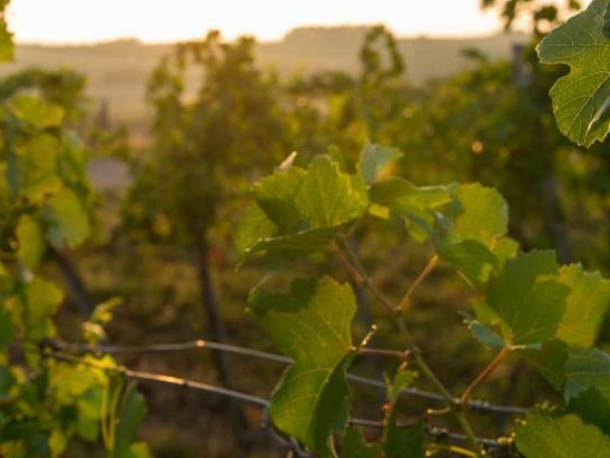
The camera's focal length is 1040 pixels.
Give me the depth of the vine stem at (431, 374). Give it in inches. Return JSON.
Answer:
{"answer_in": 28.1}
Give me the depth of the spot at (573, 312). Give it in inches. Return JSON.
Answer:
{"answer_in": 29.0}
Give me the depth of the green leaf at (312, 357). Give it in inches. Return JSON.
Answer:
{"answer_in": 28.5}
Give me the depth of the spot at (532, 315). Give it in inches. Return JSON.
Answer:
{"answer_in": 28.4}
